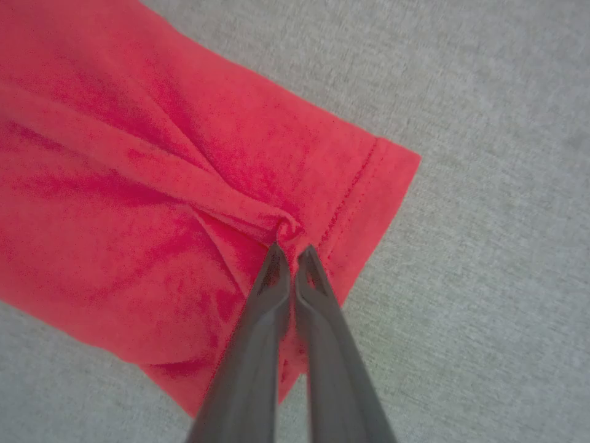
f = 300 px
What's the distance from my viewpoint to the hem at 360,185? Roughly 11.8 centimeters from the viewpoint.
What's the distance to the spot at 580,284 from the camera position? It's 12.9 centimeters away.
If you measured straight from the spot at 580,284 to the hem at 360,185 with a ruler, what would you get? Just about 10.3 centimeters.
